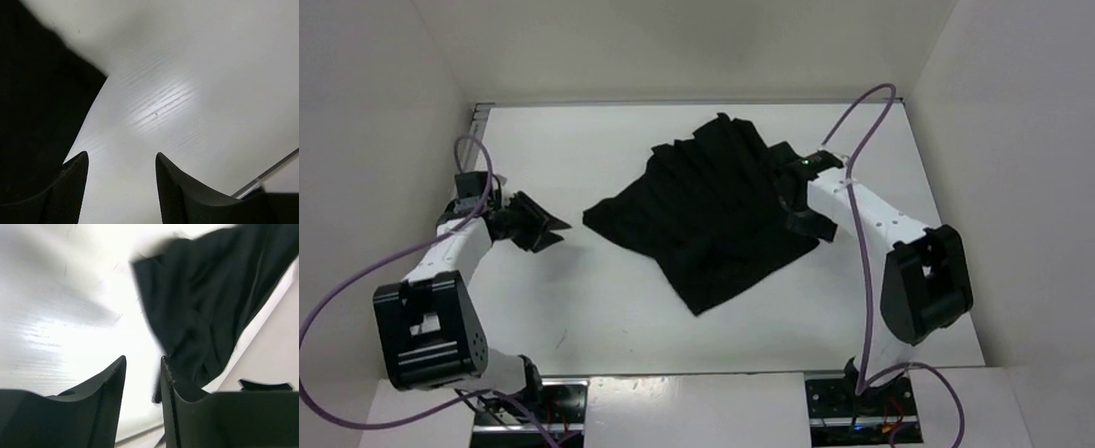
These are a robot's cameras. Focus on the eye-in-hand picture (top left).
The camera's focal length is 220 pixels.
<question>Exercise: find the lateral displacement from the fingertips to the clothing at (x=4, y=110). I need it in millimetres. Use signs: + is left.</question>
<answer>118</answer>
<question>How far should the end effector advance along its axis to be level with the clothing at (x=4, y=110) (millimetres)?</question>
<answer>68</answer>
